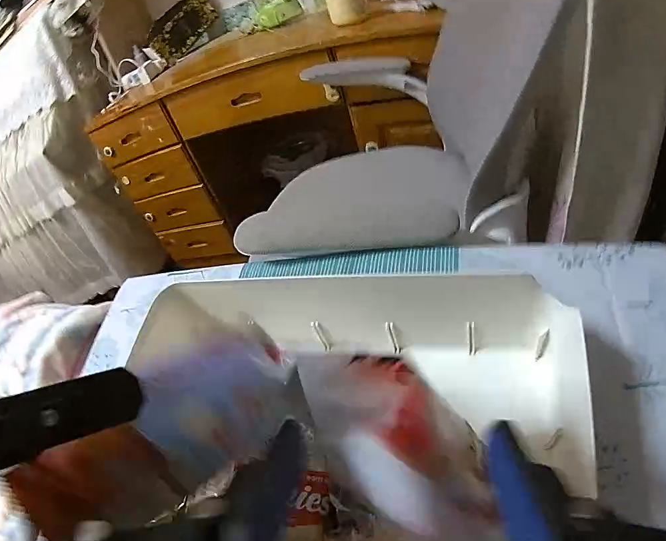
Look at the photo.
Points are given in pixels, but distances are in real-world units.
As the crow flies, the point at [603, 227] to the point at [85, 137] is 1.488 metres.
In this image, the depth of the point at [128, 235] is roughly 1.408 metres.
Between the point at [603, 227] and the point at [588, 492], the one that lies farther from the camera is the point at [603, 227].
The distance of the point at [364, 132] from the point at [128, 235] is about 0.966 metres.
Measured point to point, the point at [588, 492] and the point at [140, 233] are 1.591 metres apart.
